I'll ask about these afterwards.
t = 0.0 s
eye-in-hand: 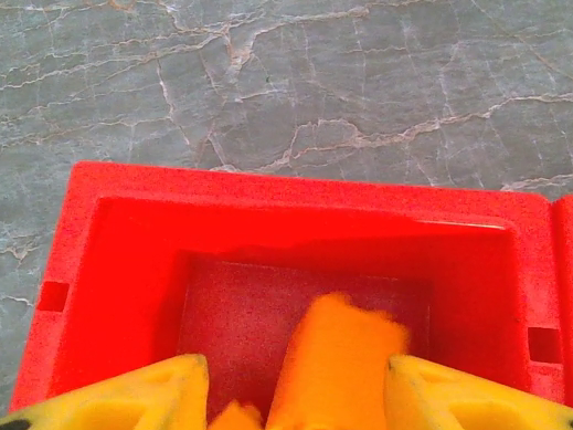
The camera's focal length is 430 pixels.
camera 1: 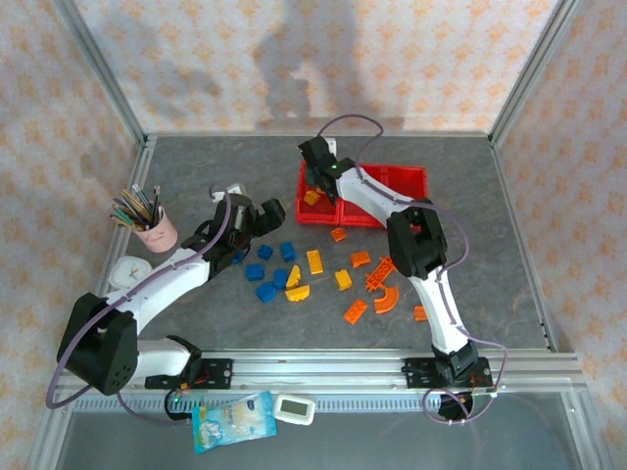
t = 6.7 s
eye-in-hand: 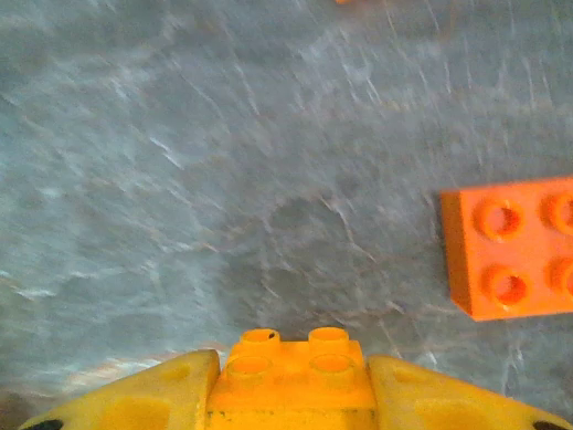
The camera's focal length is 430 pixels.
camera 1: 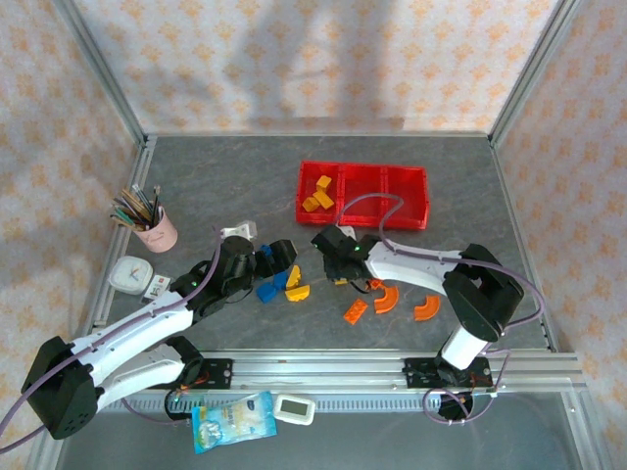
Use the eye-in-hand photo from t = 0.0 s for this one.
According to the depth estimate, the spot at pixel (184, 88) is 20.9 cm from the camera.
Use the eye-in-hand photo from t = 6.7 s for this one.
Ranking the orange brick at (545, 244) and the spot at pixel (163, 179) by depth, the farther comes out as the spot at pixel (163, 179).
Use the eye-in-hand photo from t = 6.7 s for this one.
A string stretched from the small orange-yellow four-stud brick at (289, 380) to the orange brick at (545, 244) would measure 6.8 cm.
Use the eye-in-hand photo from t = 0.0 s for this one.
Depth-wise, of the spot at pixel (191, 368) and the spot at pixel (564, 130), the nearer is the spot at pixel (191, 368).
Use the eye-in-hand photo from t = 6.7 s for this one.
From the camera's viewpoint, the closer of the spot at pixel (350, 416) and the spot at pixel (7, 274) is the spot at pixel (350, 416).
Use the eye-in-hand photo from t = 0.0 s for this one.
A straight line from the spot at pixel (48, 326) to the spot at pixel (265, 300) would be 8.7 cm long.
